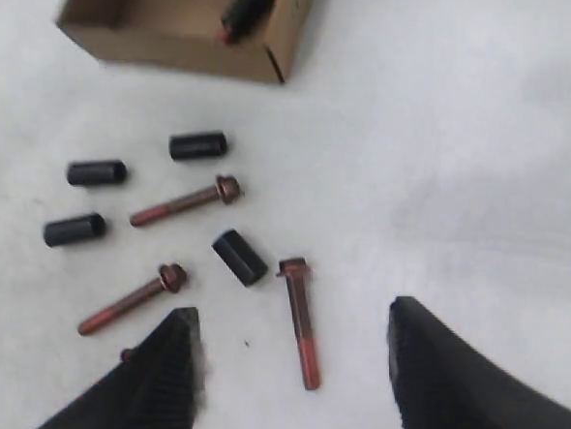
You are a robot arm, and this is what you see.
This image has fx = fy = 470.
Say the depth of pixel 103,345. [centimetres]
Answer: Approximately 32.0 centimetres.
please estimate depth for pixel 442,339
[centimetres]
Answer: Approximately 9.6 centimetres.
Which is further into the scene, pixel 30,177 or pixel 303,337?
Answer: Pixel 30,177.
